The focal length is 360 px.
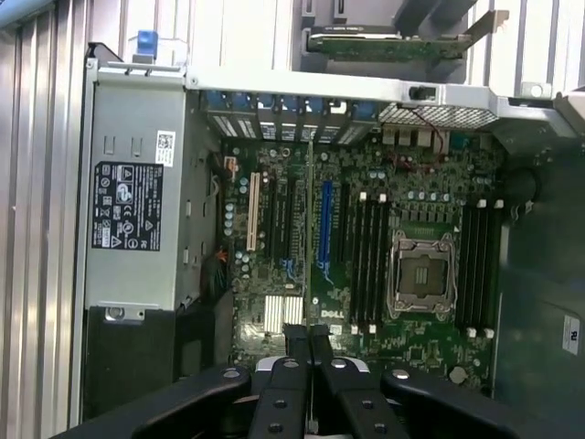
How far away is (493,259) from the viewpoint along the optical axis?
1.362 ft

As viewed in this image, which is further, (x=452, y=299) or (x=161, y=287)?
(x=452, y=299)

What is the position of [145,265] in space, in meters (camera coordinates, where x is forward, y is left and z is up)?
(0.264, 0.107, -0.031)

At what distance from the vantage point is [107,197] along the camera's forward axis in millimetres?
261

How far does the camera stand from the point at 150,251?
264 mm

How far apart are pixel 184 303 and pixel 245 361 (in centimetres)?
16.3

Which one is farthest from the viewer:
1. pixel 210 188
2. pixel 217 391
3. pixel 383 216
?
pixel 383 216

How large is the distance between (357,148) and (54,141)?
35.7cm

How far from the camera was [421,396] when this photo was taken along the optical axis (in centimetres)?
9.0

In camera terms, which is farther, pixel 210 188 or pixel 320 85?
pixel 210 188

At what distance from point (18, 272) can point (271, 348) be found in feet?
1.04

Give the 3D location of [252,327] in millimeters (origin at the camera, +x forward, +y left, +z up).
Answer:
(413, 45, -120)

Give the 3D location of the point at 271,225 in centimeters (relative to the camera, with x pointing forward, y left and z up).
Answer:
(40.8, 2.2, -0.2)

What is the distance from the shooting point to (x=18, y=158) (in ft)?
1.38

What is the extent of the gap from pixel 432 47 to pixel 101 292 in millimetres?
374

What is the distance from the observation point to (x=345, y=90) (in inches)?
10.22

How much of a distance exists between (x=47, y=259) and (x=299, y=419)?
45.8cm

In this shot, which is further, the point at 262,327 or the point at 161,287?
the point at 262,327

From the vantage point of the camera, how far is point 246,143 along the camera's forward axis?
1.340 ft

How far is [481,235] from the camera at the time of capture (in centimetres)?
41.4

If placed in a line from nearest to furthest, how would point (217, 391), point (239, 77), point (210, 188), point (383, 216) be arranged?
point (217, 391), point (239, 77), point (210, 188), point (383, 216)

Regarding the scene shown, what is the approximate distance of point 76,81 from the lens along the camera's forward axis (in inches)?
16.53

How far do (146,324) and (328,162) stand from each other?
0.25 m
